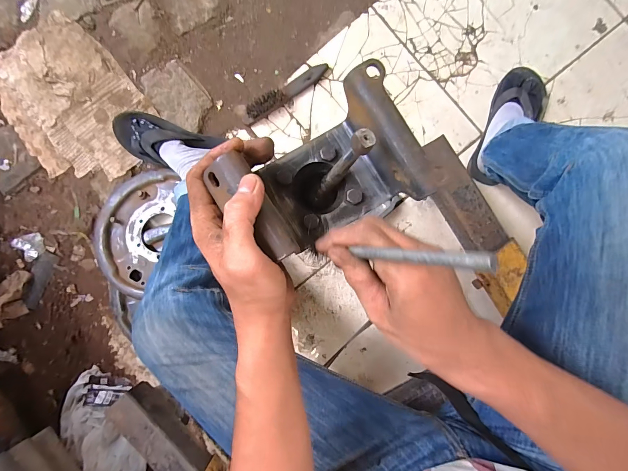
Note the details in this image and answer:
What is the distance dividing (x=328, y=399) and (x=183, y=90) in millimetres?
739

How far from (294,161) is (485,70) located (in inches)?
26.77

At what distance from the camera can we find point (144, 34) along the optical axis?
2.575ft

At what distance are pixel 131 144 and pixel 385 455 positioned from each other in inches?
29.60

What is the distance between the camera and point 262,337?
0.229 m

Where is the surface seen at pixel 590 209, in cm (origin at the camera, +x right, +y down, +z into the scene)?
(26.5, -2.5, 30.2)

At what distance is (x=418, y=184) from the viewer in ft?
0.776

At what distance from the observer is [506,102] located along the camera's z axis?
672 mm

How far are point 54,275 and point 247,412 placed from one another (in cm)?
79.7

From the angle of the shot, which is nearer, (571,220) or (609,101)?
(571,220)

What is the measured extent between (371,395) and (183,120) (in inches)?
27.90

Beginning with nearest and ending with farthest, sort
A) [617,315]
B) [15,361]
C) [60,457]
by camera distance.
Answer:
[617,315], [60,457], [15,361]

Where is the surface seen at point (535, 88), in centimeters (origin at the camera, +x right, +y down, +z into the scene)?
(47.3, -31.3, 68.1)

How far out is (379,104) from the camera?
0.237 m

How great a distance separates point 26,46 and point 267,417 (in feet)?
3.411

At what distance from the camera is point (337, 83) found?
751mm

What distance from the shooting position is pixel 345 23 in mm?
756

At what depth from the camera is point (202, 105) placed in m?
0.768

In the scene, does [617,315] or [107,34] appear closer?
[617,315]

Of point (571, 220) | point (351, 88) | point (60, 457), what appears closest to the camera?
point (351, 88)

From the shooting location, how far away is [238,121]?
2.551ft

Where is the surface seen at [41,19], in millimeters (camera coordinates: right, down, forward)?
(-655, -518, 788)
